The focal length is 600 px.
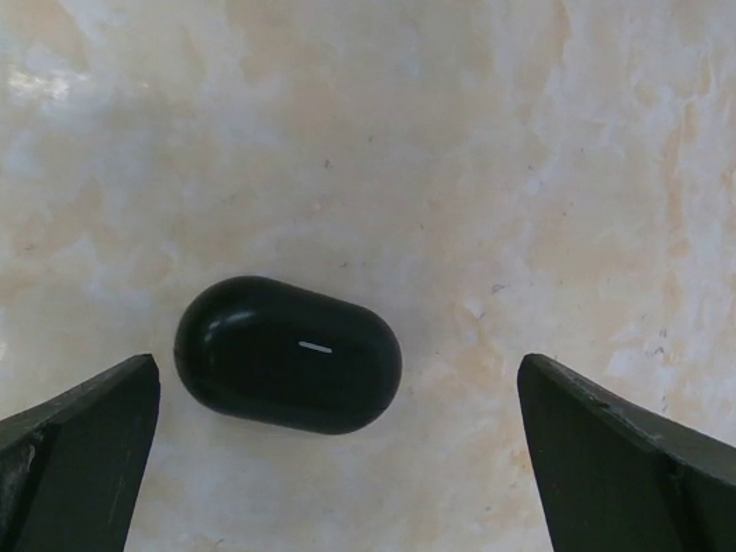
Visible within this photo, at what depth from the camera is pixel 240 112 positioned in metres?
0.165

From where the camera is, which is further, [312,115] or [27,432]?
[312,115]

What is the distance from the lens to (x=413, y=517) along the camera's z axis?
0.218m

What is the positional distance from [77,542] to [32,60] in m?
0.111

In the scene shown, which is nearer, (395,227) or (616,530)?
(616,530)

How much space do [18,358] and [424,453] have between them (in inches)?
5.23

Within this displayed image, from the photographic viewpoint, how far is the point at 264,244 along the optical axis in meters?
0.176

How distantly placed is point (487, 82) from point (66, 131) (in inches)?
4.90

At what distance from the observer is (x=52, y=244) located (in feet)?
0.504

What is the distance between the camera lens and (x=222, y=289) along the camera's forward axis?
0.526 ft

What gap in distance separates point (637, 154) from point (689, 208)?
3.7 cm

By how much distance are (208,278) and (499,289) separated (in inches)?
3.94

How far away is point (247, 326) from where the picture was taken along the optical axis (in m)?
0.158

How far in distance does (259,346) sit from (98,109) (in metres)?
0.073

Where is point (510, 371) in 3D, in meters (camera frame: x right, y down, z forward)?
(0.052, 0.035, 0.221)

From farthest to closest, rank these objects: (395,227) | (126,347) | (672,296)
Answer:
(672,296) → (395,227) → (126,347)

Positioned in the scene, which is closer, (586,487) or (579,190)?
(586,487)

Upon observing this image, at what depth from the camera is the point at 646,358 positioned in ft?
0.812

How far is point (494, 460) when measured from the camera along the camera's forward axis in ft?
0.745

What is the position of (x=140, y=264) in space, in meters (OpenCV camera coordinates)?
(-0.062, -0.003, 0.163)

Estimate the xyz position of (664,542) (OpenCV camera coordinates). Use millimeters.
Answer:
(41, 37, 83)

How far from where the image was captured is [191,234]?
16.7cm

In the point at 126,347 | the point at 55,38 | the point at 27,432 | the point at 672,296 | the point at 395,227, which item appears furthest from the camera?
the point at 672,296
